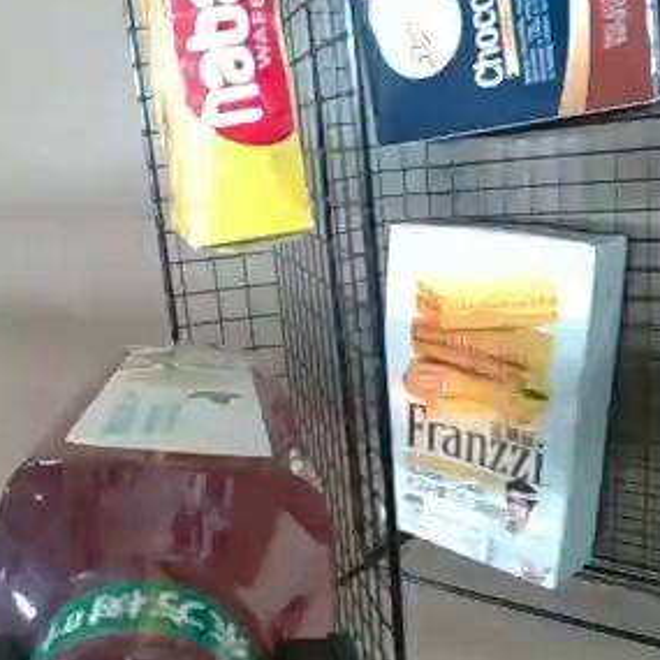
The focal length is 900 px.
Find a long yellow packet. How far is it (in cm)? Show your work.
Position in the image: (221, 70)
Edge pixels: (152, 39), (278, 20)
Apparent size = √((278 - 152)² + (39 - 20)²) = 127 px
Physical size ≈ 3.7 cm
Depth = focal length · physical size / apparent size = 900 · 3.7 / 127 = 26.2 cm
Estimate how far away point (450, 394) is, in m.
0.415
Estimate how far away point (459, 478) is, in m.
0.423
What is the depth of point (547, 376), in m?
0.380
